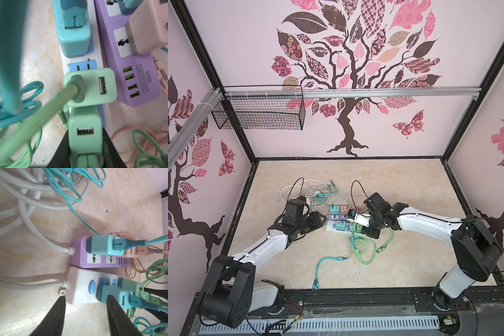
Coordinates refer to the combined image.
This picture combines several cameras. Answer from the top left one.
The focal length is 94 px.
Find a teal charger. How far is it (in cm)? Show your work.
Pixel: (74, 39)
Opposite edges: (56, 29), (89, 24)
Size in the image = sqrt((89 - 56)^2 + (29 - 24)^2) = 33 px
Actual size ≈ 2.6 cm
Distance from the camera = focal length * actual size / size in the image = 94 * 2.6 / 33 = 7.4 cm
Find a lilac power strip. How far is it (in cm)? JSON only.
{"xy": [143, 93], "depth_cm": 12.1}
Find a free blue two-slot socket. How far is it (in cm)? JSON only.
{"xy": [83, 66], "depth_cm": 11.5}
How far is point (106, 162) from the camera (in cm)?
6.7
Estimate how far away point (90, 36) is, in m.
0.075
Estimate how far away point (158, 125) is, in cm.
15.5
